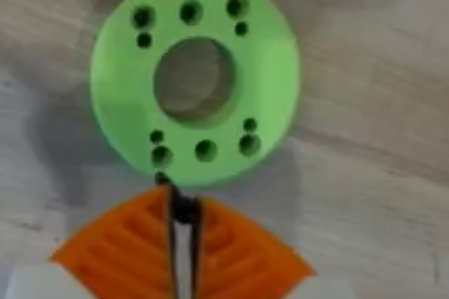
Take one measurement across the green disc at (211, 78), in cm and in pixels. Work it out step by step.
Real span: about 8.6 cm
Edge pixels: (92, 78), (298, 78)
Span in pixels = 298 - 92 = 206 px
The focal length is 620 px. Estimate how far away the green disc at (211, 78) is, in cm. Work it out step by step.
Distance = focal length * real span / span in pixels = 620 * 8.6 / 206 = 25.9 cm
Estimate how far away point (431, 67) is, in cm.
29.0
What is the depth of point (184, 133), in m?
0.262
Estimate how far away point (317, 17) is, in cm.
27.6
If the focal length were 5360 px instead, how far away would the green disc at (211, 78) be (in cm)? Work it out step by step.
Distance = focal length * real span / span in pixels = 5360 * 8.6 / 206 = 223.8 cm
